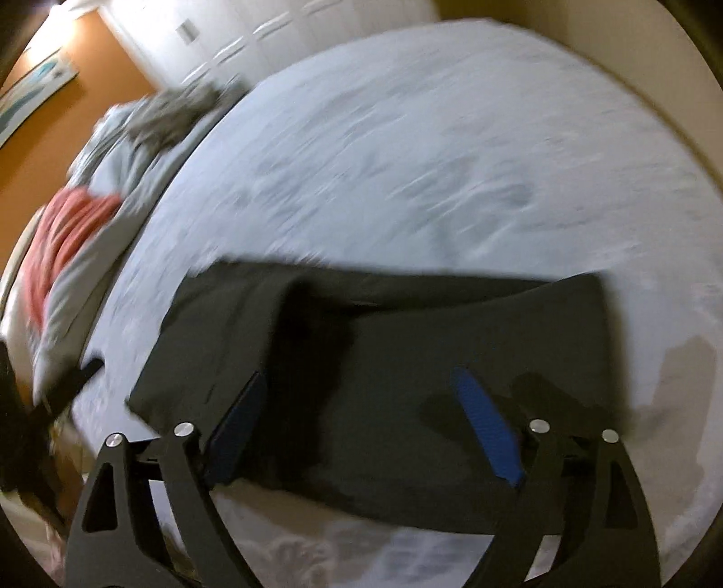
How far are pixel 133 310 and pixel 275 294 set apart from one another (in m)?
0.42

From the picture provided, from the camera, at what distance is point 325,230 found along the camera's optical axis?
281mm

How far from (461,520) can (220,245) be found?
0.41 m

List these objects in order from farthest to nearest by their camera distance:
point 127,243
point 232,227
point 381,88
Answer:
point 127,243
point 381,88
point 232,227

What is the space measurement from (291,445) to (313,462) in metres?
0.02

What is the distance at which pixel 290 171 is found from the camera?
382 mm

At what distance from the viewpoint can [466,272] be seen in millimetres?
200

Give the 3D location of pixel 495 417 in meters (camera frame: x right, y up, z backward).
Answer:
(0.043, -0.040, -0.076)

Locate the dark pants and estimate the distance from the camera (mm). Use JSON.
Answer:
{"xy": [407, 344], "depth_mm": 186}

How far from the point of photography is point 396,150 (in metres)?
0.31

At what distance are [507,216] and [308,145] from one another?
0.34 m

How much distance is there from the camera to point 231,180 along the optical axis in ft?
1.54

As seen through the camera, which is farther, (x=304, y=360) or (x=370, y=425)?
(x=304, y=360)

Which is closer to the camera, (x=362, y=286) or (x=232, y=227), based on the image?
(x=362, y=286)

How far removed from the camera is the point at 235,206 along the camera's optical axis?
399 millimetres

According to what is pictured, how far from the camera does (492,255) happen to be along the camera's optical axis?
7.83 inches

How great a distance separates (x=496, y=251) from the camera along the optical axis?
199 millimetres

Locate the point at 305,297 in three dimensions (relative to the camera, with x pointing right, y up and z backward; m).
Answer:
(-0.043, -0.003, -0.214)
